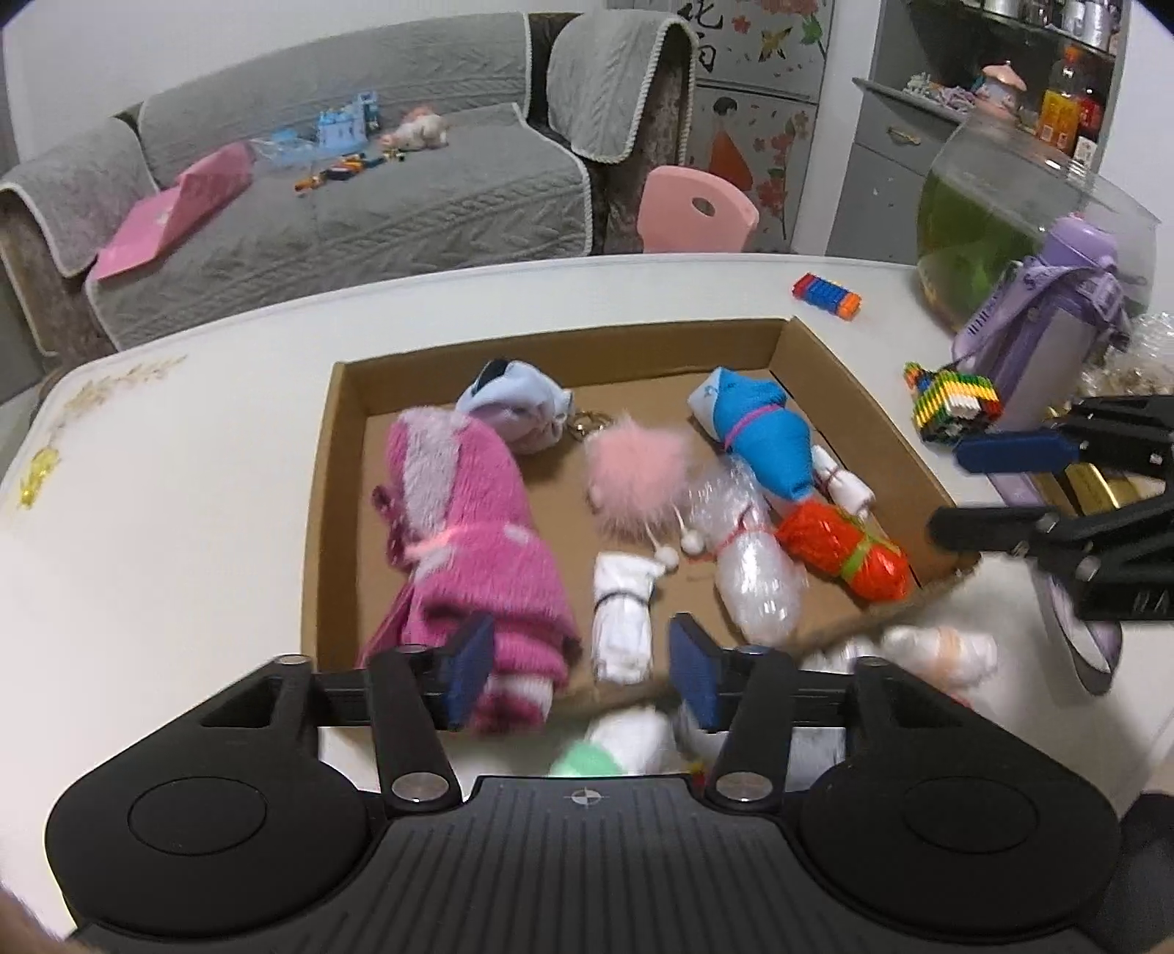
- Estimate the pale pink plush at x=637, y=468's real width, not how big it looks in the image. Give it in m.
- 0.051 m.
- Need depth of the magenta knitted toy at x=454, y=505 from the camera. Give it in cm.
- 21.8 cm.
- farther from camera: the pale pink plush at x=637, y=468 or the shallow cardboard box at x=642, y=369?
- The shallow cardboard box.
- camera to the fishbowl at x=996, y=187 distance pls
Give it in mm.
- 343 mm.
